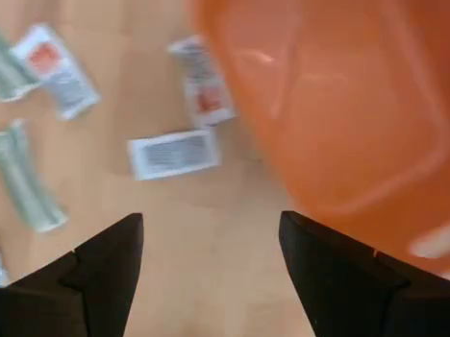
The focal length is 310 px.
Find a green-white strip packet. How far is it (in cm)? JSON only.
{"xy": [7, 144], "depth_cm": 22.9}
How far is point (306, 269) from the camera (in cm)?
8.7
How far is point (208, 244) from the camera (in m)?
0.247
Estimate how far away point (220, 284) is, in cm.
25.5
